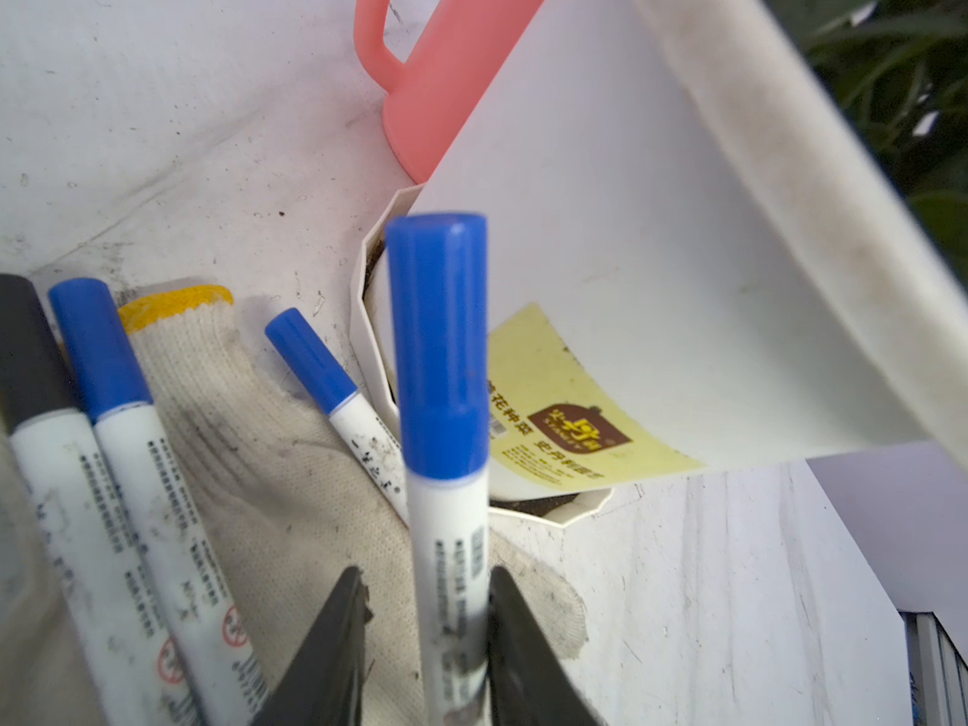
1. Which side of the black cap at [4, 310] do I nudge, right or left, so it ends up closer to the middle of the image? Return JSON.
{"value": "left"}
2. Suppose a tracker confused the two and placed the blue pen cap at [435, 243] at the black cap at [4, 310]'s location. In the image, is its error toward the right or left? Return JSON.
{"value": "left"}
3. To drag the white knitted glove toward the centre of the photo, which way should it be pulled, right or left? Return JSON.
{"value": "right"}
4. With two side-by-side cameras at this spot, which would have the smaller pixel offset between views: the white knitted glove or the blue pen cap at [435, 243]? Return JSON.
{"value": "the white knitted glove"}
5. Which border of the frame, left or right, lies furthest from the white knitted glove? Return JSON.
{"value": "right"}
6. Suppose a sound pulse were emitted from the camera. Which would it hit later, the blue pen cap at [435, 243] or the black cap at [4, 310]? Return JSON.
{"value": "the black cap"}
